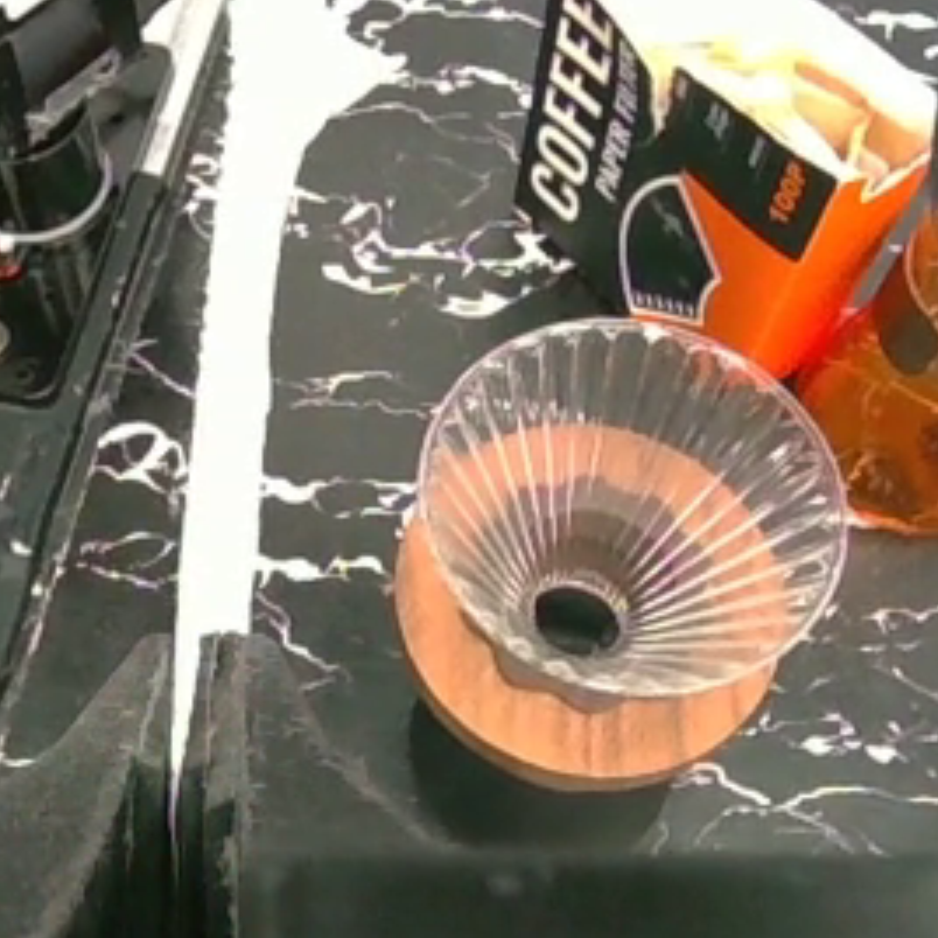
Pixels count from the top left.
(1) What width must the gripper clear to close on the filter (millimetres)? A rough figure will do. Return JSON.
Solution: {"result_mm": 100}
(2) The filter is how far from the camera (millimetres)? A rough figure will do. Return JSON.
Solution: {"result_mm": 365}
